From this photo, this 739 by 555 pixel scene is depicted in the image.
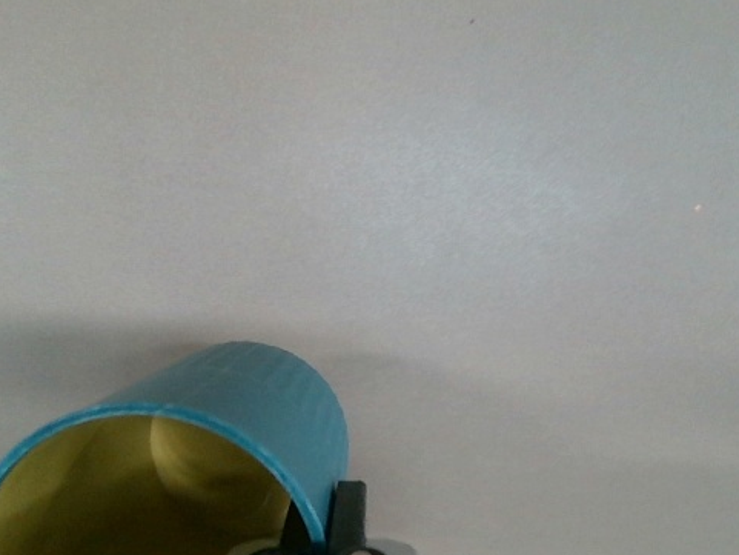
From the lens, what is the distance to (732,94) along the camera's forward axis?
0.281 m

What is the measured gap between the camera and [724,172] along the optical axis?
28.1 centimetres

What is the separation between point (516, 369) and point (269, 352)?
11.6 cm

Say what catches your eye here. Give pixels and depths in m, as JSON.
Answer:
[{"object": "teal ribbed wall", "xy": [252, 405], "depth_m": 0.149}]

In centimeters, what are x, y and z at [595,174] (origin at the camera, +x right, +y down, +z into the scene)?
(10.5, -4.8, 27.7)

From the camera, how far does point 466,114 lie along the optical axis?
0.272 meters

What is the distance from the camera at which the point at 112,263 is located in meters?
0.262

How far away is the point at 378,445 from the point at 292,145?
0.463ft

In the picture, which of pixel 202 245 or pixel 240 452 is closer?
pixel 240 452

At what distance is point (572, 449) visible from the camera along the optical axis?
0.278 m

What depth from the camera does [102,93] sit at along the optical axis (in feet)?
0.856

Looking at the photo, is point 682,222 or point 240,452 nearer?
point 240,452

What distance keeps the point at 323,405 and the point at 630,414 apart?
158 mm

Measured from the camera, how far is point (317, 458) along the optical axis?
15.4 cm

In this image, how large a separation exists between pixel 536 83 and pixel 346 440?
18.1 cm

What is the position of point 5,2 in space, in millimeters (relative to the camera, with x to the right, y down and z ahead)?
(-157, -118, 257)

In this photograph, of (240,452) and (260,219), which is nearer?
(240,452)

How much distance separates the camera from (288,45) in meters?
0.266
